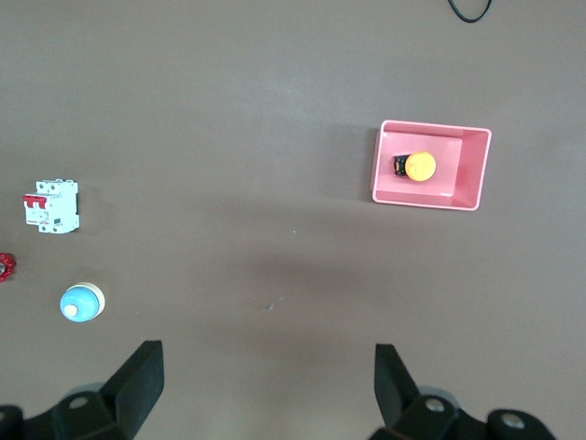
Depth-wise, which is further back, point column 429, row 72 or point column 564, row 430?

Point column 564, row 430

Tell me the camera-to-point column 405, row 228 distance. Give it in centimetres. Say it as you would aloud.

Fifty-six centimetres

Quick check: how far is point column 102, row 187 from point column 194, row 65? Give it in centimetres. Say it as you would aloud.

Twenty-four centimetres

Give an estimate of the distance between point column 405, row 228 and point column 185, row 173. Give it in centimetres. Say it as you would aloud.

Thirty-five centimetres

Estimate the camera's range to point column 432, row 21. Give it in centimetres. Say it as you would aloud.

Fifty-one centimetres

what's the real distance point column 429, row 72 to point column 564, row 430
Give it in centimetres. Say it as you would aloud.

Sixty-four centimetres

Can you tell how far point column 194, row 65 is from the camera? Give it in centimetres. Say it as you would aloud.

Fifty-four centimetres

